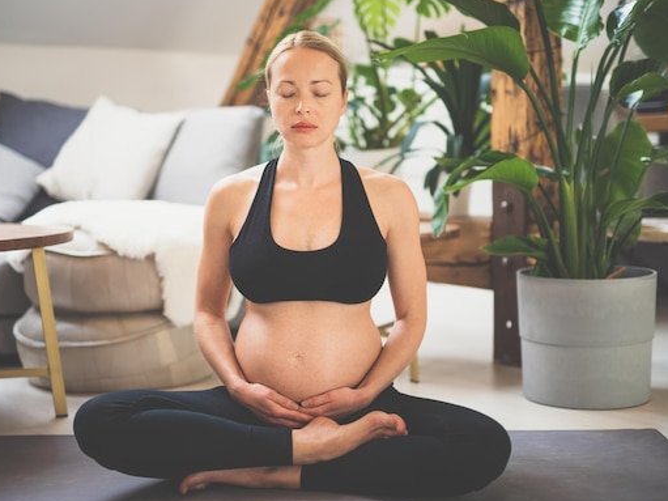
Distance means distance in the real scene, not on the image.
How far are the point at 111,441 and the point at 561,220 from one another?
1.36 metres

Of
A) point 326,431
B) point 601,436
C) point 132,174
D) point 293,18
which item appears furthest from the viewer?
point 293,18

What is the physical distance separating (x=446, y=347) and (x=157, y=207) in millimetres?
1098

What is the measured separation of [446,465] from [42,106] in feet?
8.99

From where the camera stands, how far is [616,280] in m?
2.49

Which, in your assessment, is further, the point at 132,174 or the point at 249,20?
the point at 249,20

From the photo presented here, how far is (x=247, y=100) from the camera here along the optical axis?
4.58 meters

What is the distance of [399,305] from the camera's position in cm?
193

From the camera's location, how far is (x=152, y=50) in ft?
14.8

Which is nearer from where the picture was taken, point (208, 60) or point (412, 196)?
point (412, 196)

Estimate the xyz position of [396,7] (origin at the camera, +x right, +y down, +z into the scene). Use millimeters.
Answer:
(262, -1018, 4078)

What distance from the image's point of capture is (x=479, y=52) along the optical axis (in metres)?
2.33

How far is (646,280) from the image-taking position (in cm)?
254

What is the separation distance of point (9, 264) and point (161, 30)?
1864 mm

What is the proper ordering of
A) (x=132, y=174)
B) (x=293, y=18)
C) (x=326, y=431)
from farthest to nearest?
1. (x=293, y=18)
2. (x=132, y=174)
3. (x=326, y=431)

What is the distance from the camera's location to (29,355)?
9.06 ft

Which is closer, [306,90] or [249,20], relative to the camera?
[306,90]

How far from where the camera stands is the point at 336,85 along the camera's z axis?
1.83 m

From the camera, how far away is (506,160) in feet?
7.69

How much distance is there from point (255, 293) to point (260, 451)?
294 mm

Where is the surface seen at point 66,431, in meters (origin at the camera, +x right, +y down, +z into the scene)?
(-0.65, 0.44, 2.34)

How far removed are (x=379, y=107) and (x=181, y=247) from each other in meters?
1.42

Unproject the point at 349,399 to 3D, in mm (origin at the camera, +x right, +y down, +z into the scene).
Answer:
(29, 274, 1793)
